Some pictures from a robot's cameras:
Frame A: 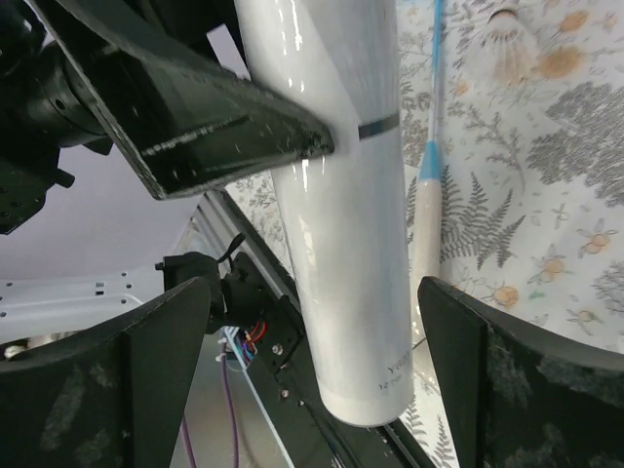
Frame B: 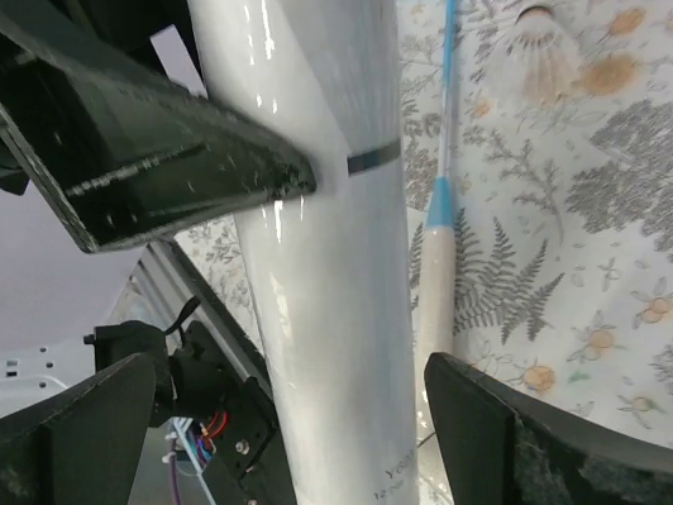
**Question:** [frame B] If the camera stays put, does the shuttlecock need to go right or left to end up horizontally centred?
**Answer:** left

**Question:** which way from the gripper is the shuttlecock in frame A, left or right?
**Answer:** right

